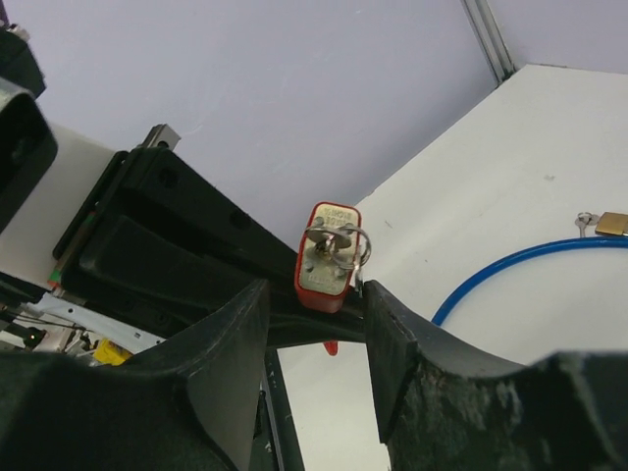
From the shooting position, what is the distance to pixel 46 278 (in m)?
0.14

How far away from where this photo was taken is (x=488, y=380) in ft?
0.14

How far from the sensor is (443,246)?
0.58 meters

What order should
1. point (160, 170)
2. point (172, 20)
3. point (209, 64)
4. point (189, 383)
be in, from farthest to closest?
point (209, 64)
point (172, 20)
point (160, 170)
point (189, 383)

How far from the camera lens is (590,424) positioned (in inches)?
1.21

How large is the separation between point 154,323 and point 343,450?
391 mm

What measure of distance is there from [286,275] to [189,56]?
0.64 meters

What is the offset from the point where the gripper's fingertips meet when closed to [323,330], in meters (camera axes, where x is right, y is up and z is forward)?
(0.003, -0.021, 0.021)

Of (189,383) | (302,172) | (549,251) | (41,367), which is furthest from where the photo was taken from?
(302,172)

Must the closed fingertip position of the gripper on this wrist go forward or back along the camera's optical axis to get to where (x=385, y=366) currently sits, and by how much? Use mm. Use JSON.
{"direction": "back", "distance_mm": 52}

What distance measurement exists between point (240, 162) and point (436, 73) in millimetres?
442

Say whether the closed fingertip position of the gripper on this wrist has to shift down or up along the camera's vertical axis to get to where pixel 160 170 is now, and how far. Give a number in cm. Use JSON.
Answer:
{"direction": "up", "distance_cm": 4.4}

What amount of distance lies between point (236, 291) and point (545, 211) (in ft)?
1.61

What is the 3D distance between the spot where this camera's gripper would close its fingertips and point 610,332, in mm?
369

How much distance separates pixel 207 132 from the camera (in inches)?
28.87

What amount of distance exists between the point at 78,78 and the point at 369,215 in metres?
0.56

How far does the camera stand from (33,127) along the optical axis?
0.11 metres

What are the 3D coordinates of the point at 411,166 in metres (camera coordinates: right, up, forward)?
(0.189, 0.148, 0.771)

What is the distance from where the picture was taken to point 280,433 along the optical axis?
1.807 feet

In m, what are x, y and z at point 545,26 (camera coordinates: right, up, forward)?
(0.385, 0.362, 0.642)

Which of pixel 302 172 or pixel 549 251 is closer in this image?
pixel 549 251

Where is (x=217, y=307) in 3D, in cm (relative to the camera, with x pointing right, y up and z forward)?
(-3.8, -2.6, 14.7)

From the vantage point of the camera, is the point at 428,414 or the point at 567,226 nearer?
the point at 428,414

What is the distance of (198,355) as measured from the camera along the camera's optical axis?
0.247ft

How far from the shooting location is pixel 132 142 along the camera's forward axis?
707mm

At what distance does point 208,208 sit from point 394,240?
0.54 metres

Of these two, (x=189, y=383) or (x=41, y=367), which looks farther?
(x=189, y=383)
